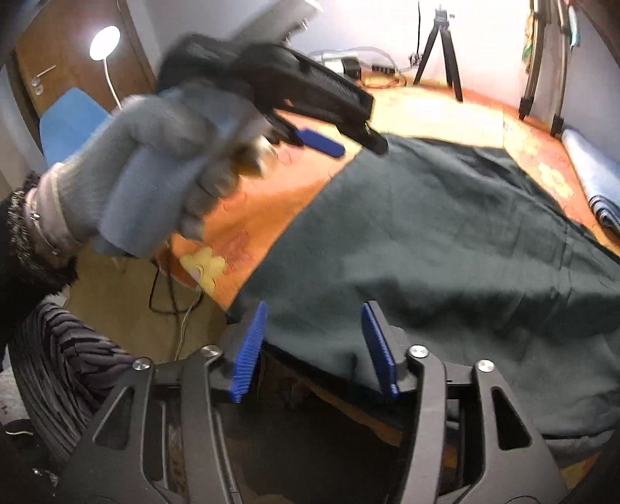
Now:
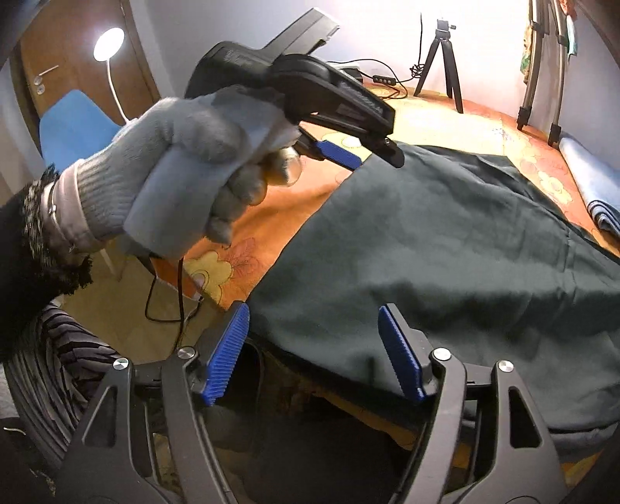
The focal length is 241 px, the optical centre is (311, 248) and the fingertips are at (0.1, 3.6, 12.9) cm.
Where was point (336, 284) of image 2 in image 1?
[323, 279]
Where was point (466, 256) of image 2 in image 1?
[458, 252]
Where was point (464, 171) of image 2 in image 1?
[458, 164]
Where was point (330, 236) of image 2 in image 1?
[319, 230]
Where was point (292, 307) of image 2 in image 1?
[278, 302]
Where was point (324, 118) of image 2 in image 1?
[295, 107]
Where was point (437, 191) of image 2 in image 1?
[430, 185]
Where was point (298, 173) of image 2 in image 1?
[273, 164]
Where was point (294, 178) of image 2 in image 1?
[270, 169]
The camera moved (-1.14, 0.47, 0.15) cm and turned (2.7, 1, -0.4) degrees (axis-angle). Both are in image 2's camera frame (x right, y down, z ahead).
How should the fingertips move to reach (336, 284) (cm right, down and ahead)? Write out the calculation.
In image 1: (323, 279)
Lens distortion: small
With the camera's turn undone = (323, 279) rotated by (-2.7, -1, 0.4) degrees = (319, 291)
Shift in x = 319 - 336 = -17 px
Pixels from centre = 319 - 311 = 8 px
Depth = (focal length · move right - pixels from centre · move ahead) / shift = (241 · (-1.14) - 8 · 0.15) / (-17) = (-274.74 - 1.2) / (-17) = -275.94 / (-17) = 16.2 cm
Right of the camera = (x - centre x) · depth / focal length = (336 - 311) · 16.2 / 241 = 1.7 cm
Down from the camera = (y - centre y) · depth / focal length = (284 - 248) · 16.2 / 241 = 2.4 cm
Offset = (right, down, depth) - fingertips = (1.7, 2.4, 16.2) - (0.1, 3.6, 12.9) = (1.6, -1.2, 3.3) cm
If I closed now, would that point be between the fingertips? no
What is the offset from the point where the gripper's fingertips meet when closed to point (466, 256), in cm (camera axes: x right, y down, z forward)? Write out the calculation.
In image 1: (458, 252)
Lens distortion: too large to triangulate
Estimated depth ≈ 15.3 cm
Right of the camera ≈ 11.7 cm
Down from the camera ≈ 0.6 cm
Offset = (right, down, depth) - fingertips = (11.7, 0.6, 15.3) - (0.1, 3.6, 12.9) = (11.6, -3.0, 2.4) cm
If I closed now, would that point be between the fingertips? no
